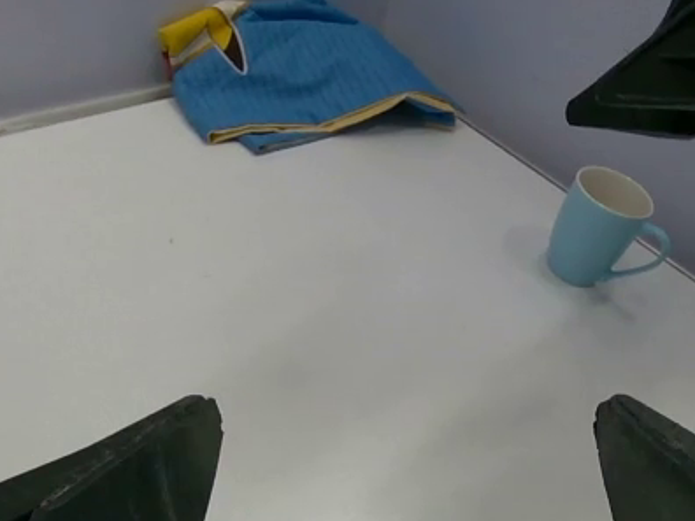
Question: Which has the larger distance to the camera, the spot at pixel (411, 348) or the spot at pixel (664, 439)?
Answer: the spot at pixel (411, 348)

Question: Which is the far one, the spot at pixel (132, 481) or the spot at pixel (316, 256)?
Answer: the spot at pixel (316, 256)

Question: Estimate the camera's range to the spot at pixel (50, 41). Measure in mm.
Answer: around 693 millimetres

